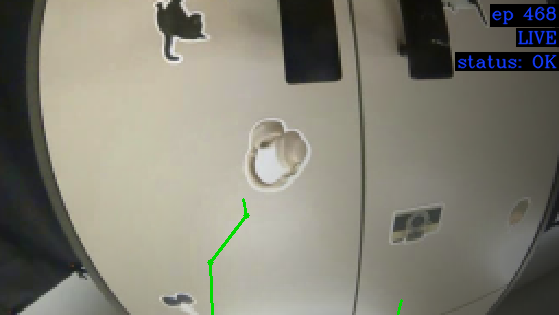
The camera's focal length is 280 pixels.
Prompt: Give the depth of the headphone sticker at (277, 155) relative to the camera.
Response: 0.184 meters

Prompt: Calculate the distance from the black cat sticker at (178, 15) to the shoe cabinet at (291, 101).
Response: 0.104 meters

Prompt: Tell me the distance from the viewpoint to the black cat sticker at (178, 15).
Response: 0.152 meters

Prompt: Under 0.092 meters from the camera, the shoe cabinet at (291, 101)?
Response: No

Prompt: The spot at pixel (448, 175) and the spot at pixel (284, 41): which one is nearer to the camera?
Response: The spot at pixel (284, 41)

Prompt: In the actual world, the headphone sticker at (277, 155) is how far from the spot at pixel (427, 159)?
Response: 0.115 meters

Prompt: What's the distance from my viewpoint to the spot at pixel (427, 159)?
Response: 0.189 meters

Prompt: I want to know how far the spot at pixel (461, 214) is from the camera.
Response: 0.208 meters

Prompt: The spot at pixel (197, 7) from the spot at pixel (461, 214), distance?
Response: 0.292 meters

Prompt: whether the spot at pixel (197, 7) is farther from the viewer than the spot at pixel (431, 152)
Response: No

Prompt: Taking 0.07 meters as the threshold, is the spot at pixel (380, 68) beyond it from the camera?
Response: Yes

